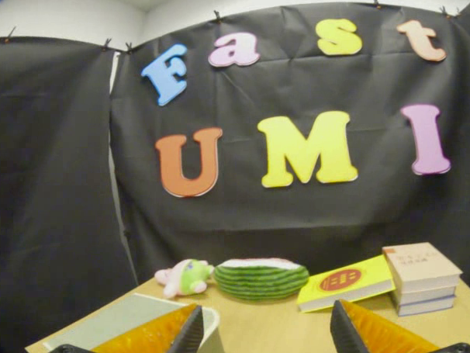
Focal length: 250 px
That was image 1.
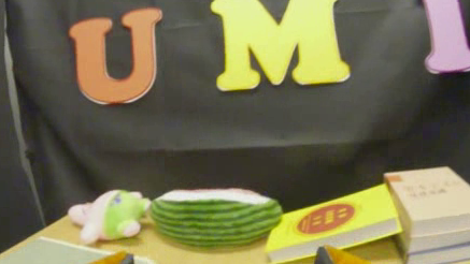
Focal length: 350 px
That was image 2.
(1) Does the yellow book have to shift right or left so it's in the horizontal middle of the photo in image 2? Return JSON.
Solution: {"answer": "left"}
